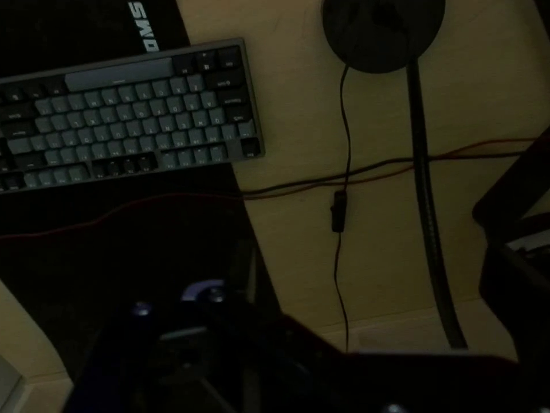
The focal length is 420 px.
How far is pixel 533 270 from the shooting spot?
128 millimetres

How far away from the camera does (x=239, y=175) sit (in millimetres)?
544

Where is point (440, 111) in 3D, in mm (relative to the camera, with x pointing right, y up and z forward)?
(195, 112, 487)

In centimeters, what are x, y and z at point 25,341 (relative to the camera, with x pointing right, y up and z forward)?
(-42.9, -23.2, 74.4)

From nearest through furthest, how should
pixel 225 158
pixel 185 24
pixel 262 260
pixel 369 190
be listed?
pixel 185 24 < pixel 225 158 < pixel 369 190 < pixel 262 260

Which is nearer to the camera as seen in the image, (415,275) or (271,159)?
(271,159)

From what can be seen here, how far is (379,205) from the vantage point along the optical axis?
1.833 feet

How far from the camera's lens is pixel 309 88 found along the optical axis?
18.86 inches

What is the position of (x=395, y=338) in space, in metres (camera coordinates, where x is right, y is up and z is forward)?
(0.197, -0.216, 0.679)

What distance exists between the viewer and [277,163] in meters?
0.53

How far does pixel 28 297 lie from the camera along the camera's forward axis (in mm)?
677

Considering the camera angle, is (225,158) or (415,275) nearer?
(225,158)

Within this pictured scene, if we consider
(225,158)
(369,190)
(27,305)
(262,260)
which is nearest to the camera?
(225,158)

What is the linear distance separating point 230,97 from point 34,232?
1.165ft

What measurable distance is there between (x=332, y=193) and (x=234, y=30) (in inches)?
9.08

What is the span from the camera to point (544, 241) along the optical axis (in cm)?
34.4

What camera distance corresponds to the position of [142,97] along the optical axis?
0.46 meters

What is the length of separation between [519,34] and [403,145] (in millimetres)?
166

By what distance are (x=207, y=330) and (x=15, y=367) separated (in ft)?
2.84

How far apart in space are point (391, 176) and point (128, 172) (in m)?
0.33

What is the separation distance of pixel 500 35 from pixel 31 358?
0.88m

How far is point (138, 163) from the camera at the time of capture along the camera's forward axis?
1.655 ft

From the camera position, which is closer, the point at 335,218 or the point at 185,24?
the point at 185,24
